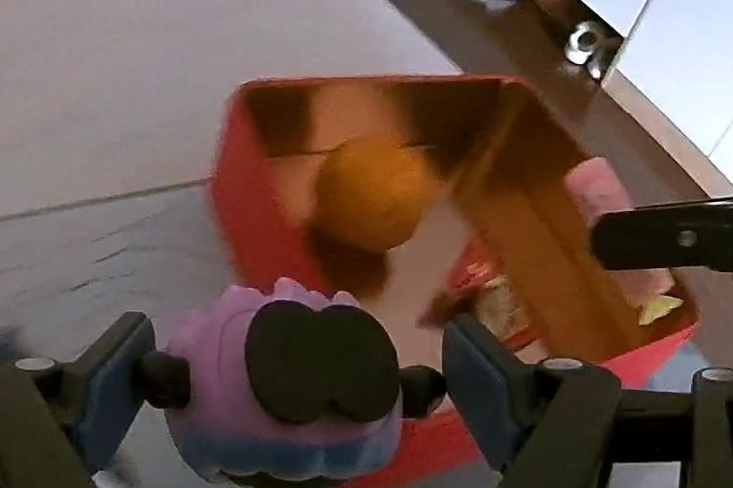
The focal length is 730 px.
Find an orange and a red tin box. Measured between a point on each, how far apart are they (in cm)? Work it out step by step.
Orange: at (372, 208), depth ≈ 31.8 cm
Red tin box: at (249, 206), depth ≈ 31.4 cm
Difference across the image ≈ 5.4 cm
Depth difference = 31.8 − 31.4 = 0.4 cm
Straight-line distance = √(difference across the image² + depth difference²) = √(5.4² + 0.4²) = 5.4 cm
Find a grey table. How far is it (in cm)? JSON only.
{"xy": [64, 31], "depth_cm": 43.6}
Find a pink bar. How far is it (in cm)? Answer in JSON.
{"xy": [599, 187], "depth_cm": 23.1}
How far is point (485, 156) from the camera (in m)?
0.430
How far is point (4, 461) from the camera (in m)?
0.074
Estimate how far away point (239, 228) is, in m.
0.326
